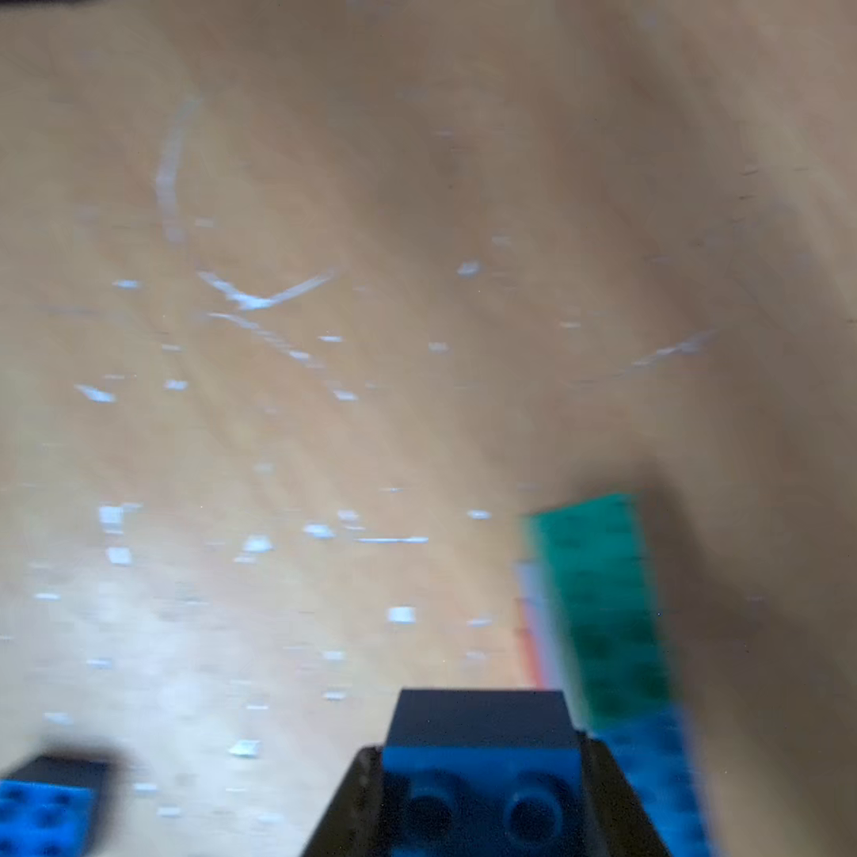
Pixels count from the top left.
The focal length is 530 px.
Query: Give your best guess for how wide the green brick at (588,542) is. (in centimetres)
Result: 3.2 cm
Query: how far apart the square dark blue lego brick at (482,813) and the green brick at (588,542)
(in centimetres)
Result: 10.4 cm
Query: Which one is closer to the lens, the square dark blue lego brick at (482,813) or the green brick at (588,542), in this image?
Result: The square dark blue lego brick
